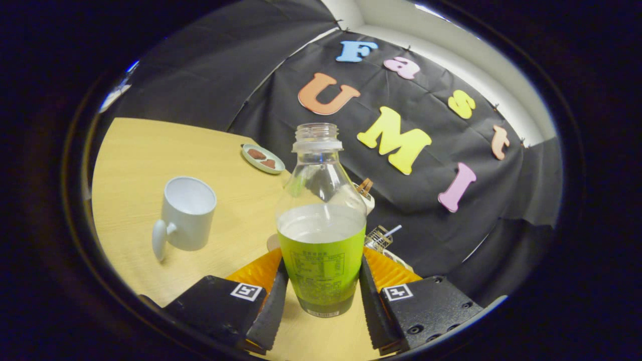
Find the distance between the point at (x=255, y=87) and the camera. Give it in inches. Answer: I'd say 32.5 in.
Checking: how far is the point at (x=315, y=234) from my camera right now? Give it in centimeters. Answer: It's 9.0 cm away.
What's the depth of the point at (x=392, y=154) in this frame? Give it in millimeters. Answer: That's 746 mm.
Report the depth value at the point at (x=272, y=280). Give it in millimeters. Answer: Around 85 mm.
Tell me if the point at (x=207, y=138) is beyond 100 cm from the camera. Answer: no
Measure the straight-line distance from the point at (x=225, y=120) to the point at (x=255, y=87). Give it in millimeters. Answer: Just about 328 mm.
